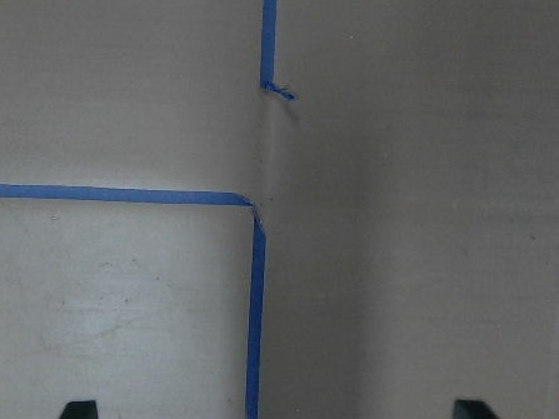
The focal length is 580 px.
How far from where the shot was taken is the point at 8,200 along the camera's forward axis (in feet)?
1.411

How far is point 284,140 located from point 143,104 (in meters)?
0.110

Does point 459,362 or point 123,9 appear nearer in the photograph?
point 123,9

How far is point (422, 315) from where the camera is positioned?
1.530 ft

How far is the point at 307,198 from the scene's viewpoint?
1.469 feet

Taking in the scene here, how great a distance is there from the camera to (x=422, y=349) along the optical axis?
0.470 m

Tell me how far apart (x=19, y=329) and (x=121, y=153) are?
0.162 metres

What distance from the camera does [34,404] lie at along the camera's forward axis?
1.482 feet

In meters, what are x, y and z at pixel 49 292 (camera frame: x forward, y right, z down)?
(0.441, -0.179, 0.065)

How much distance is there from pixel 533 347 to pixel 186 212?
0.294 m

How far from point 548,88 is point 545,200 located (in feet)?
0.280

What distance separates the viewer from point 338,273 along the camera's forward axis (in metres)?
0.457

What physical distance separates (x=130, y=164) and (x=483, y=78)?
273mm

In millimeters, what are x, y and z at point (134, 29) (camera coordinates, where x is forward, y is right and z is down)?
(421, -107, -133)

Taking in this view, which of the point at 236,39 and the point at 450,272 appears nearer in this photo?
the point at 236,39

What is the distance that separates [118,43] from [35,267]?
183 millimetres

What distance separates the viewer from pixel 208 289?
451mm

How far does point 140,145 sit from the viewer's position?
17.03 inches

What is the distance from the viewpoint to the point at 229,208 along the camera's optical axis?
1.456 feet

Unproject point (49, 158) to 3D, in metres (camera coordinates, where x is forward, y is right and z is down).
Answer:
(0.428, -0.174, -0.039)

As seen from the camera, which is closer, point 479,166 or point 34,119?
point 34,119
